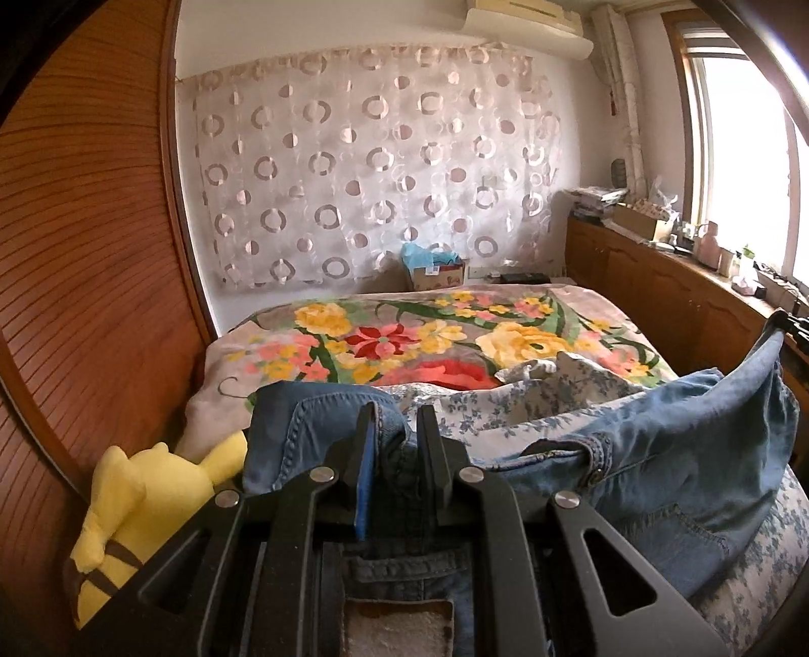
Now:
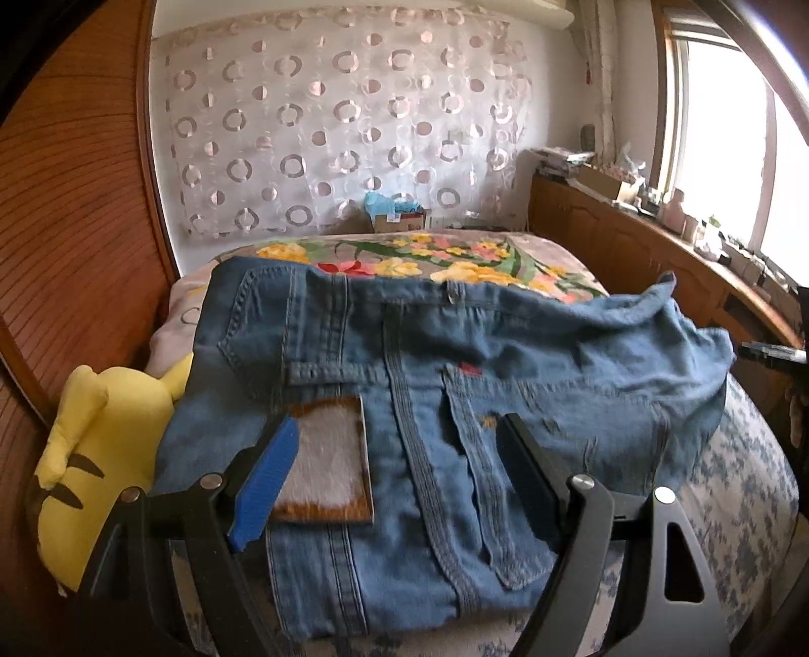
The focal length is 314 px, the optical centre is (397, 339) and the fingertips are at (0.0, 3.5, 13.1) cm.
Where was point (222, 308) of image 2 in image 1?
[273, 443]
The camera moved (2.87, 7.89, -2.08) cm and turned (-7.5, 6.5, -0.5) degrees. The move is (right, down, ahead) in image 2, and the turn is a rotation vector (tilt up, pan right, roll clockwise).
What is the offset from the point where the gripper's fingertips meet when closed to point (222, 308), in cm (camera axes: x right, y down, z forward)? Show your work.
Match in image 1: (273, 443)
Lens distortion: too large to triangulate
Estimated depth ~ 24.1 cm
Right of the camera ~ -15.1 cm
Down from the camera ~ -2.8 cm
From the fingertips = (right, down, depth) - fingertips = (-15.1, -2.8, 24.1) - (0.0, 3.5, 13.1) = (-15.1, -6.3, 11.0) cm
Between the fingers? no
